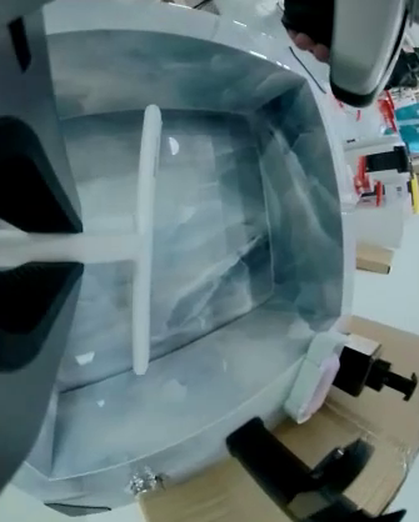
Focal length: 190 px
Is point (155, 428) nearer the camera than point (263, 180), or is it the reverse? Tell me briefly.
That's point (155, 428).
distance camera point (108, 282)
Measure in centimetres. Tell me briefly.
I'd estimate 20.5 centimetres.
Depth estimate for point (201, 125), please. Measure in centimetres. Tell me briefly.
23.4 centimetres from the camera.
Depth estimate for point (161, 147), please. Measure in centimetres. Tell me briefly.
About 21.1 centimetres.
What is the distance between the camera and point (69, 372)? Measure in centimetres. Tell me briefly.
19.1 centimetres from the camera.
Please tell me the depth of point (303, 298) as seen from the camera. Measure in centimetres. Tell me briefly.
About 32.0 centimetres.
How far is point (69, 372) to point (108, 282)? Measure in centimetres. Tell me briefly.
That's roughly 14.5 centimetres.
